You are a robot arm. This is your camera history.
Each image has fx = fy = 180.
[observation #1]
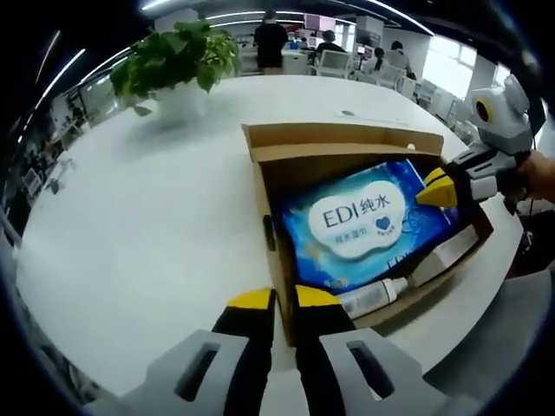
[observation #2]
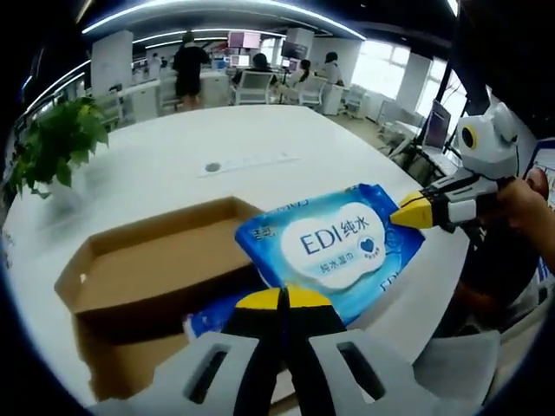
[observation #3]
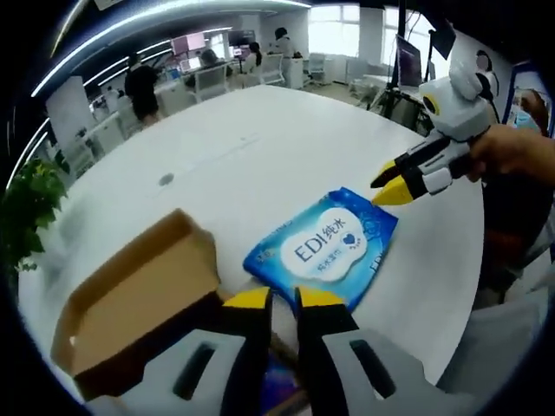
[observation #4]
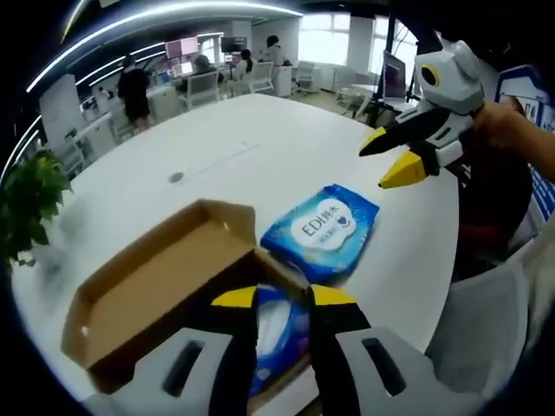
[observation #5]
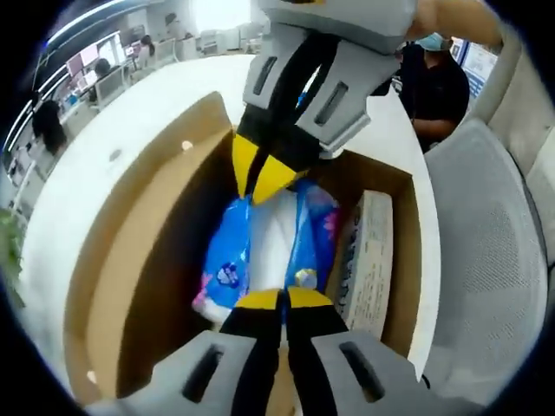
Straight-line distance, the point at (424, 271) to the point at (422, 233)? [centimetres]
5

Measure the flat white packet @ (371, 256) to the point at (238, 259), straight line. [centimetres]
9

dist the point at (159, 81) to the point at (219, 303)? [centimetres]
81

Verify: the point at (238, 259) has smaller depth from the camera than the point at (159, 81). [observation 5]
Yep.

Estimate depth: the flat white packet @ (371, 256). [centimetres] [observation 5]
11

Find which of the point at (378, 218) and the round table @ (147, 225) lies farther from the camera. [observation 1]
round table @ (147, 225)

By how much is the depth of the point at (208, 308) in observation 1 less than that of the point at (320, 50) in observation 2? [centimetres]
388

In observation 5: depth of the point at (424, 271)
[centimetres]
16

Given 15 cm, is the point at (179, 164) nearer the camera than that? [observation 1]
Nope.

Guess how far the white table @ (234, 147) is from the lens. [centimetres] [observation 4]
48

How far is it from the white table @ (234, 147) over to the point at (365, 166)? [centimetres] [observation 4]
36

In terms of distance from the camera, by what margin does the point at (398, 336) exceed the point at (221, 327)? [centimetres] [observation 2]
5

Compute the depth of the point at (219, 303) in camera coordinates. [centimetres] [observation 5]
11

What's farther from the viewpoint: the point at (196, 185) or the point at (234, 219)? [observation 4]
point at (196, 185)

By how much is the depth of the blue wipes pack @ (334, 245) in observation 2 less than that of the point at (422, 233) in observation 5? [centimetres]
4

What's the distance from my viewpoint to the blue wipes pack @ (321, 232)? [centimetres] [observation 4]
25

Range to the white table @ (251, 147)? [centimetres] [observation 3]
40

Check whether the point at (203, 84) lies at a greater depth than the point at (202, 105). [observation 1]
Nope.

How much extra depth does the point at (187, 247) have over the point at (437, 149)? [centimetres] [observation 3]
7

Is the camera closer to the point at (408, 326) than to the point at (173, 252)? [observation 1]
Yep.

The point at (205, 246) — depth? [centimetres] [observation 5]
14

